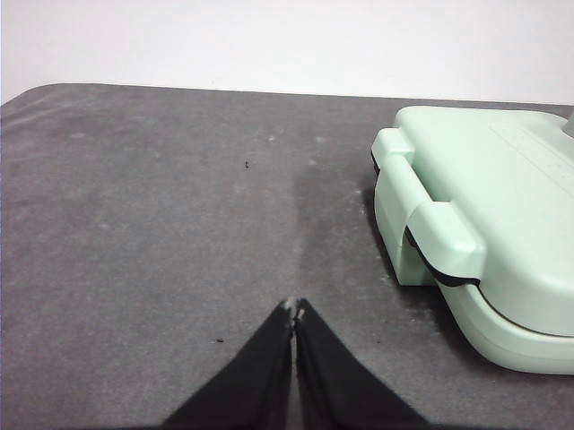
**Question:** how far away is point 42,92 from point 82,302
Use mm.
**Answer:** 490 mm

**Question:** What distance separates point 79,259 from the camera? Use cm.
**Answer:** 30.8 cm

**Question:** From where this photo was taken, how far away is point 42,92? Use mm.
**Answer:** 621 mm

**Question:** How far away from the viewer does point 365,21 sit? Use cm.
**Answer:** 63.7 cm

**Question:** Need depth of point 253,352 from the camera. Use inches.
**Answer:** 3.5 in

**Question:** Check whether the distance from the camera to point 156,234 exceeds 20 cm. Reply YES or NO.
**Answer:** YES

